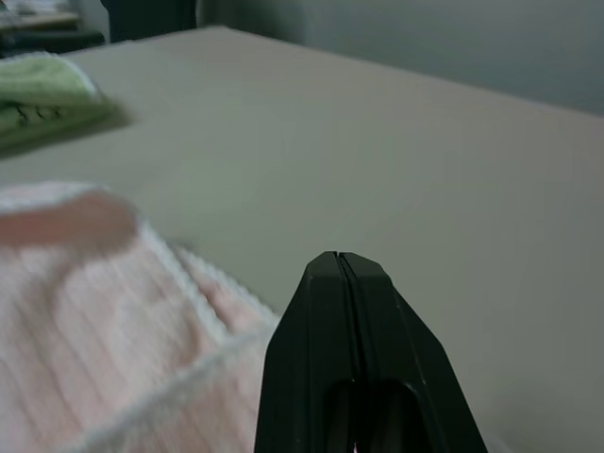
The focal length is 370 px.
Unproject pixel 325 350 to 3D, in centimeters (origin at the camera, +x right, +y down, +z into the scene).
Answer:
(0.5, 2.0, 6.0)

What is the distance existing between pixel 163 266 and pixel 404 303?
6.00 inches

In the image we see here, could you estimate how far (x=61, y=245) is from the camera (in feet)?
0.639

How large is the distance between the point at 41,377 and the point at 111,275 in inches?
2.13

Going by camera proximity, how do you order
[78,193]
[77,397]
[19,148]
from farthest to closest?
[19,148] > [78,193] > [77,397]

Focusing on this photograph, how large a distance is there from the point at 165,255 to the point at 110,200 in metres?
0.048

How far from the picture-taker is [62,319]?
0.550 ft

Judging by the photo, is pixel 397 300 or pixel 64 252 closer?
pixel 397 300

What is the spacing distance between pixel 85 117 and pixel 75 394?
318 millimetres

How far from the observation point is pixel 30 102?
0.345 meters

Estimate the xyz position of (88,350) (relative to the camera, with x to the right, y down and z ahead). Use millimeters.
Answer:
(-90, 53, 158)

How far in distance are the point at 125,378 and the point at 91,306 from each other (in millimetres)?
45

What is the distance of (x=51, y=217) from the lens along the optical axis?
19.7cm

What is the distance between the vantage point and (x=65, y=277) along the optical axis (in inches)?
7.19

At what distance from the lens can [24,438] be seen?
0.133 m

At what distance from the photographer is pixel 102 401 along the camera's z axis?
0.143 metres

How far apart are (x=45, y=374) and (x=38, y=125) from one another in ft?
0.962

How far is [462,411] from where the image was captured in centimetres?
5.7

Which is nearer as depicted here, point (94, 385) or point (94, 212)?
point (94, 385)

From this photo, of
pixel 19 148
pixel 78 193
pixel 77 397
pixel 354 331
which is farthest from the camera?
pixel 19 148

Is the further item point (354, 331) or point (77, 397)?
point (77, 397)

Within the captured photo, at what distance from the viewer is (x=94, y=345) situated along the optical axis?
0.524 ft

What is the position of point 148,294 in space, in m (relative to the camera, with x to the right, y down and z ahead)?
(-0.072, 0.033, 0.179)
